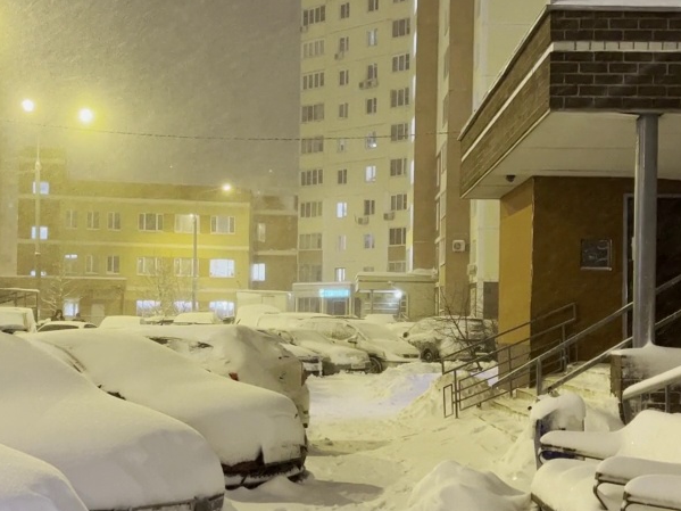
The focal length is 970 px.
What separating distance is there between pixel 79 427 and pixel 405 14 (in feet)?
234

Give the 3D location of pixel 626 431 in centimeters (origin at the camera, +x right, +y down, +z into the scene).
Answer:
(208, 129, 717)

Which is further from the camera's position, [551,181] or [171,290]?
[171,290]

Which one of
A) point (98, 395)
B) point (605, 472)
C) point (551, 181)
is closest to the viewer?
point (605, 472)

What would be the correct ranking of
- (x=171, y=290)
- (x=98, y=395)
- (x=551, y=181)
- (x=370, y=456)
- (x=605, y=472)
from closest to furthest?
(x=605, y=472)
(x=98, y=395)
(x=370, y=456)
(x=551, y=181)
(x=171, y=290)

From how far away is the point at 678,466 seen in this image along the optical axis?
575 centimetres

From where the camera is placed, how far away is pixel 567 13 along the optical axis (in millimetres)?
10913

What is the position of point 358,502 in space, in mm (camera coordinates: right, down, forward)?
(166, 2287, 8975)

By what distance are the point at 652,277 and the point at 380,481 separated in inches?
161

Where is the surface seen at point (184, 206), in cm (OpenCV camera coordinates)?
(-1221, -381, 7594)

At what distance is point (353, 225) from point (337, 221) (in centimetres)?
154

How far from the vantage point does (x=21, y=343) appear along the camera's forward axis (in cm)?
827

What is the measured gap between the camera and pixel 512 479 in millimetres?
9447

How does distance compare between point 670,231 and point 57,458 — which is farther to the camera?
point 670,231

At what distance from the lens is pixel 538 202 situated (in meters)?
15.9

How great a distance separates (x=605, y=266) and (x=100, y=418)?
35.4ft

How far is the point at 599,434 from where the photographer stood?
7.57 meters

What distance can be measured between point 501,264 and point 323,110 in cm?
6142

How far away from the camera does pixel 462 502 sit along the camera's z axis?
747 centimetres

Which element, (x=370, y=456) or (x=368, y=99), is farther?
(x=368, y=99)

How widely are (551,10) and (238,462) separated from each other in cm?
599

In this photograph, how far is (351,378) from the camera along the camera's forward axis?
24915 mm

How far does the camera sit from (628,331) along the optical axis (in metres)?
15.4
